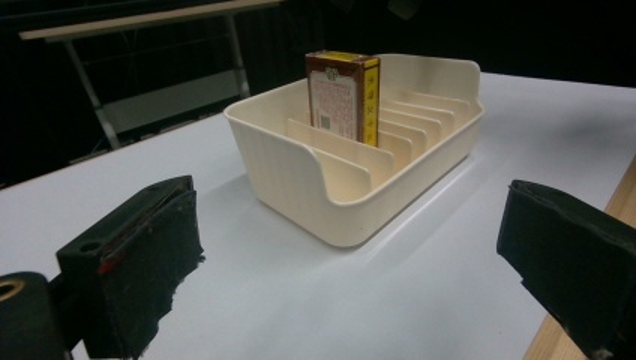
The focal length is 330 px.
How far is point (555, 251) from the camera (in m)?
0.074
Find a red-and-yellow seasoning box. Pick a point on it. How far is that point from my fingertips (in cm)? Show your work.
Where the fingertips would meet: at (345, 201), depth ≈ 11.4 cm
Red-and-yellow seasoning box: at (342, 72), depth ≈ 26.0 cm
Forward = object depth − fingertip depth = 26.0 − 11.4 = 14.6 cm
Right of the fingertips ≈ 1.0 cm
Down from the fingertips ≈ -9.4 cm
Straight-line distance = √(forward² + right² + down²) = √(14.6² + 1.0² + (-9.4)²) = 17.4 cm
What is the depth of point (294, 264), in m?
0.247
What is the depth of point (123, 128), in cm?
158.9
